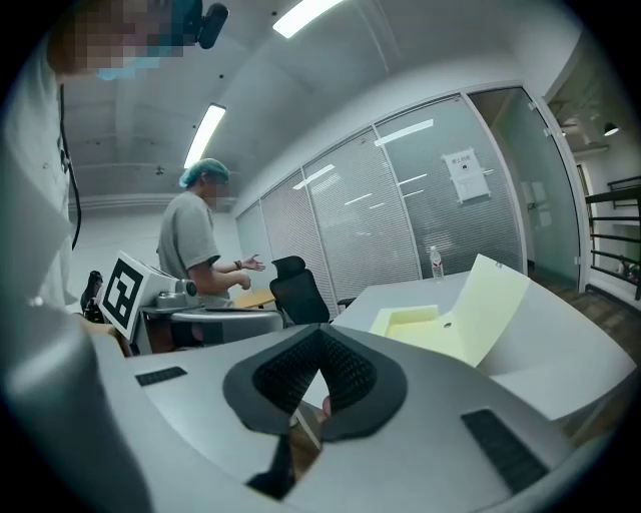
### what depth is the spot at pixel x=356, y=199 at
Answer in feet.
5.2 feet

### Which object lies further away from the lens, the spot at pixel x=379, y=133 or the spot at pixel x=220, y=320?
the spot at pixel x=379, y=133

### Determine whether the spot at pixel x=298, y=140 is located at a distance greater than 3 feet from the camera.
yes

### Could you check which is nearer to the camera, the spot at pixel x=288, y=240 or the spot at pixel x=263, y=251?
the spot at pixel x=288, y=240

